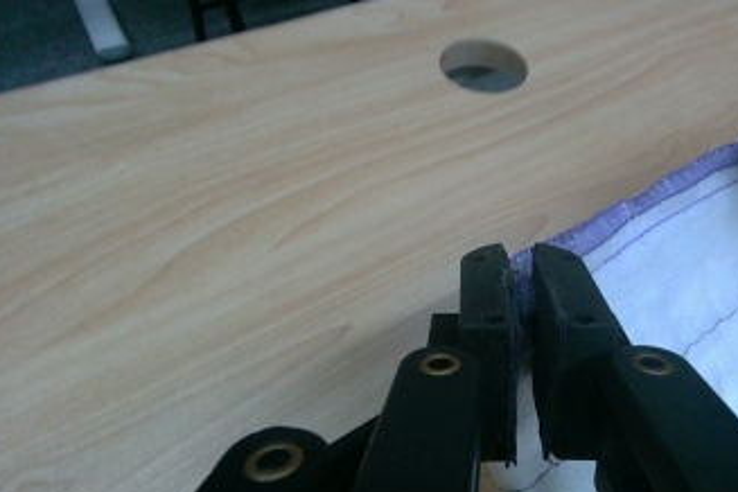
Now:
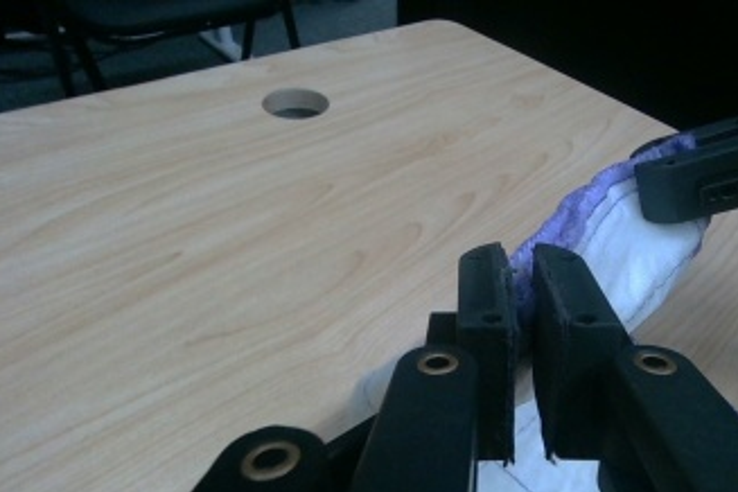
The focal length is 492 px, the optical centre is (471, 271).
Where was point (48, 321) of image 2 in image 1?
[181, 439]
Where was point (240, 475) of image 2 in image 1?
on the gripper
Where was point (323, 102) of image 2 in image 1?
[519, 65]
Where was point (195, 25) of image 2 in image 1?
out of view
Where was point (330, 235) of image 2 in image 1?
hidden
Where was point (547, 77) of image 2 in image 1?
out of view
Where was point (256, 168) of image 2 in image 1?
[439, 177]
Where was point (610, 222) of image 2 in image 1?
moved
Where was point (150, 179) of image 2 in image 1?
[302, 186]
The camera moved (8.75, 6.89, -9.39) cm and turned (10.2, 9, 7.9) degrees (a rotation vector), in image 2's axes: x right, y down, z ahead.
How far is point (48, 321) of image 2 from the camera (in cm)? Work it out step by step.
In image 1: (181, 439)
Lens distortion: small
Corrected for the turn = (181, 439) rotated by (-10.2, -9, -7.9) degrees = (69, 627)
Parallax in y = 627 − 321 = 306 px
Pixels from centre = 627 − 271 = 356 px
Depth = (focal length × move down − pixels from centre × move ahead) / parallax = (492 × 6.89 − 356 × (-9.39)) / 306 = (3389.88 − (-3342.84)) / 306 = 6732.72 / 306 = 22.0 cm
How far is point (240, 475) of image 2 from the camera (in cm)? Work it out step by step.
In image 1: it moves with the camera, so can't triangulate
Depth by eye ≈ 5.2 cm
